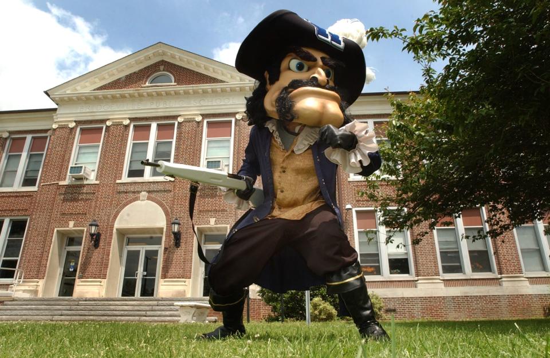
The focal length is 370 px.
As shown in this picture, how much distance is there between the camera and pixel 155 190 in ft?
45.7

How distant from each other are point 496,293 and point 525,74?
1060 centimetres

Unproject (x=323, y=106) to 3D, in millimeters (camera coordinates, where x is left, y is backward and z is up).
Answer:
(-346, -2666, 519)

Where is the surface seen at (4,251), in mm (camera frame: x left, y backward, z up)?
(10472, -14445, -2809)

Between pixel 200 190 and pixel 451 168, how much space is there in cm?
918

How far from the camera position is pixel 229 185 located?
9.47ft

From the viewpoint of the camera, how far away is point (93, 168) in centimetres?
1468

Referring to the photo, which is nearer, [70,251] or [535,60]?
[535,60]

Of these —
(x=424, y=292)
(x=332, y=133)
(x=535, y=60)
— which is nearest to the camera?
(x=332, y=133)

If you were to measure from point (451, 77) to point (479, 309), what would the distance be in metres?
10.2

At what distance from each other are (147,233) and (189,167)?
1208 centimetres

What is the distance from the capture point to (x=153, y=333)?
319cm

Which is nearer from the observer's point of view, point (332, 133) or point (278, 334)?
point (332, 133)

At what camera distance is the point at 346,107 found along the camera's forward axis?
302 cm

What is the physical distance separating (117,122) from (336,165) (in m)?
14.1

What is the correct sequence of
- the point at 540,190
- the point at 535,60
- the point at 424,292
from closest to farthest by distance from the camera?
the point at 535,60 → the point at 540,190 → the point at 424,292

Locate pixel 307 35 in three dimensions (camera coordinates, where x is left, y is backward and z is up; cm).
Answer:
(-26, -290, 112)

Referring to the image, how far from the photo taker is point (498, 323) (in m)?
7.40

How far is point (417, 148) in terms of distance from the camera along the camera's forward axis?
6.75 m

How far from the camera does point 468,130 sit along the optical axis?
5.11 m

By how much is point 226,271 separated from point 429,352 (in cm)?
148

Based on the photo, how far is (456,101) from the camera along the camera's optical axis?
4918 mm

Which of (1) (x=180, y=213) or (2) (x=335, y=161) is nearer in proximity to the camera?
(2) (x=335, y=161)
